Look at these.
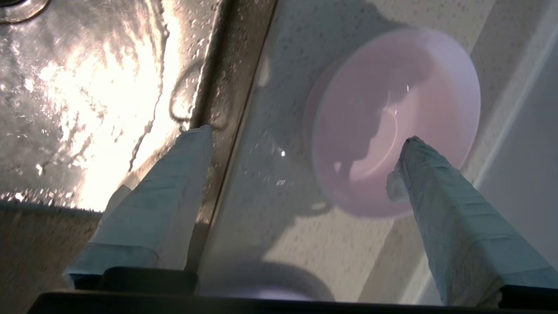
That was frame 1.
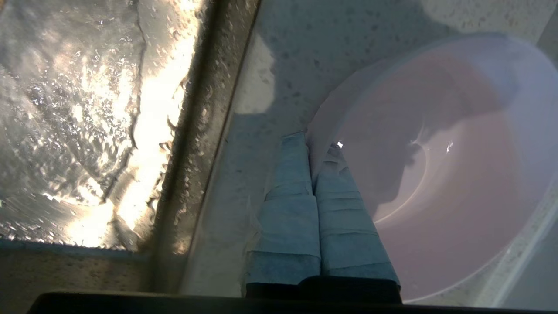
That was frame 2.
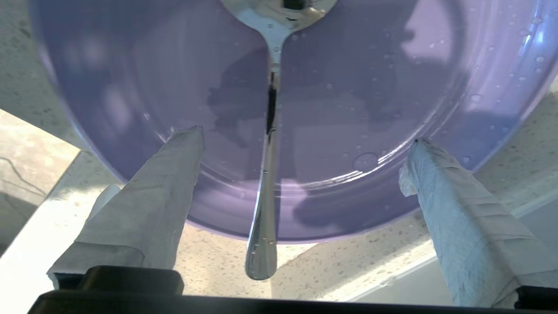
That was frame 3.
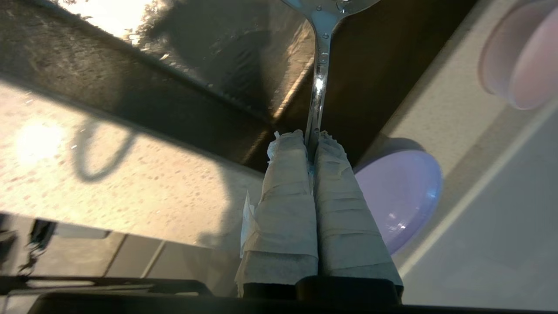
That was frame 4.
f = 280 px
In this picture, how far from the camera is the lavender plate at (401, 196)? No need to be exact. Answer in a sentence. The depth of the lavender plate at (401, 196) is 40 cm.
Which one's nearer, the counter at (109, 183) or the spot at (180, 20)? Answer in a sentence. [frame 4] Of the spot at (180, 20) and the counter at (109, 183), the one nearer the lens is the counter at (109, 183).
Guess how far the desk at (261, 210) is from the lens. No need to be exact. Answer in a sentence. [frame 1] Seen from the camera, the desk at (261, 210) lies at a depth of 23 cm.
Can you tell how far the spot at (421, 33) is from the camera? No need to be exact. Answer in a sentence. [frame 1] The spot at (421, 33) sits 19 cm from the camera.
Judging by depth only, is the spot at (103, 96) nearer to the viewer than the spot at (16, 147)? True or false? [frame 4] false
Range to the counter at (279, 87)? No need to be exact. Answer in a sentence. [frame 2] Seen from the camera, the counter at (279, 87) lies at a depth of 14 cm.
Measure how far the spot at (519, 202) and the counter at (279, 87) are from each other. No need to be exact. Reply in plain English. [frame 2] Straight-line distance, the spot at (519, 202) to the counter at (279, 87): 15 cm.
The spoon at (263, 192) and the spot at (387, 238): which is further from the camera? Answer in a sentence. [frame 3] Between the spoon at (263, 192) and the spot at (387, 238), the one lying at greater depth is the spot at (387, 238).
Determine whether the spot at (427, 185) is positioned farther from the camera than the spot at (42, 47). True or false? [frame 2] false
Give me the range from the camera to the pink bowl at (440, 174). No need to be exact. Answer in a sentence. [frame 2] In camera coordinates, the pink bowl at (440, 174) has a depth of 18 cm.
